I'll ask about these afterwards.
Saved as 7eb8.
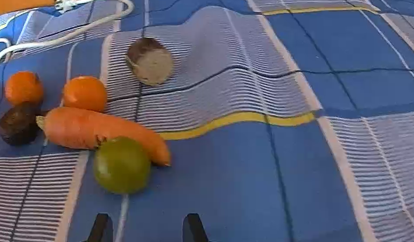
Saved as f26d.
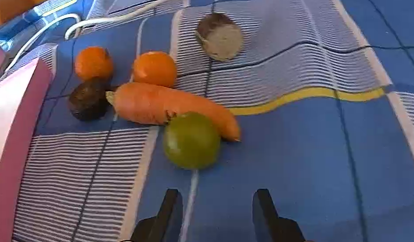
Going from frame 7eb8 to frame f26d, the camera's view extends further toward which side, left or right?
Left.
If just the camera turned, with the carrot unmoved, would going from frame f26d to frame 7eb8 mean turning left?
No.
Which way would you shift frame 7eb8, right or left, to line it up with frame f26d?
Right.
